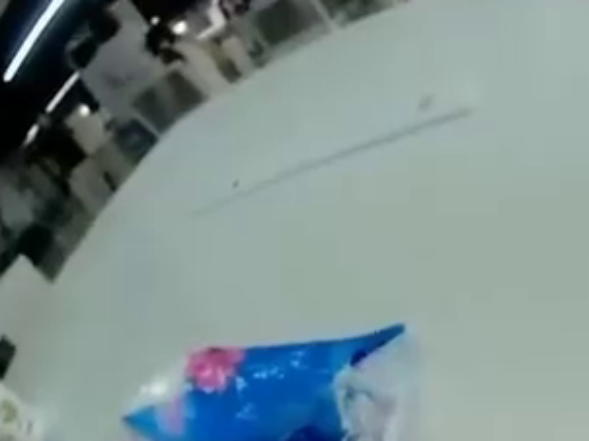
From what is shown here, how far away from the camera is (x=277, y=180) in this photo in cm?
36.2

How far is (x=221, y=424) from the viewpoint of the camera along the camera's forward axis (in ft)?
0.533

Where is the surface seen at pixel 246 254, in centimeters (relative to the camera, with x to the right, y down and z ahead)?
(-3.5, 2.4, 29.7)

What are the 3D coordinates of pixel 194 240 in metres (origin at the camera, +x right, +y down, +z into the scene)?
(-0.094, 0.017, 0.376)

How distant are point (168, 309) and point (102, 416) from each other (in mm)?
100

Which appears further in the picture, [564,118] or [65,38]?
[65,38]

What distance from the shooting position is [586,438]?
0.090m

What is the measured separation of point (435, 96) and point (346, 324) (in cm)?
22.2

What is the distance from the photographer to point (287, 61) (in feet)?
2.764

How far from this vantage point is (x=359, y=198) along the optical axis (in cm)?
26.5

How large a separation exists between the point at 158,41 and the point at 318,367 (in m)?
2.393

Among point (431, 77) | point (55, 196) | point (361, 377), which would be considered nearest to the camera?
point (361, 377)

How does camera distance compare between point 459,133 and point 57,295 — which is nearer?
point 459,133

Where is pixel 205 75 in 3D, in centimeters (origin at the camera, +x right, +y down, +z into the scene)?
(-50.1, -79.6, 213.2)

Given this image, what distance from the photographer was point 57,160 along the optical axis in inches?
153.37

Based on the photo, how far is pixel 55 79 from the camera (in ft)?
12.296

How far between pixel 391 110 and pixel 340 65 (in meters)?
0.259

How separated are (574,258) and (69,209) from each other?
4.707 metres

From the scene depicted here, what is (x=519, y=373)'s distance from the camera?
4.77 inches

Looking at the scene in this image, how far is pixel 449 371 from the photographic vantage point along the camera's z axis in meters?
0.139

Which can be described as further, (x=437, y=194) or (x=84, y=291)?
(x=84, y=291)

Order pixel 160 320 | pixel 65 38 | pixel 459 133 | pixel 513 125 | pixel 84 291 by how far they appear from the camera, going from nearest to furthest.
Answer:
pixel 513 125, pixel 459 133, pixel 160 320, pixel 84 291, pixel 65 38

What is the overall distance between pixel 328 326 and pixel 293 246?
0.082m
